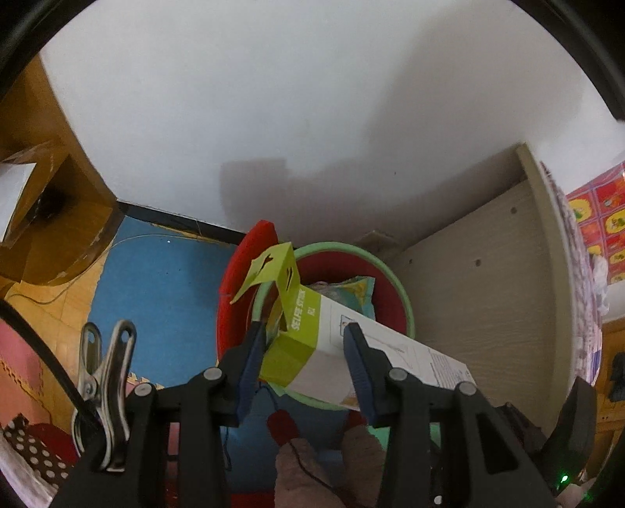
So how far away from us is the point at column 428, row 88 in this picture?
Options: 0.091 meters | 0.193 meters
0.193 meters
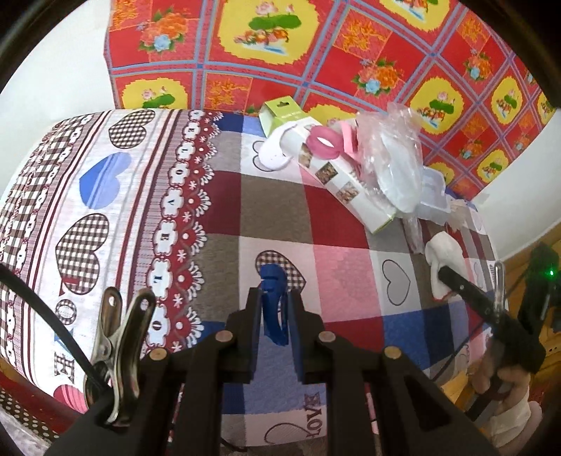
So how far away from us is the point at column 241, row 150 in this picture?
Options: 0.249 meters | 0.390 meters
0.249 meters
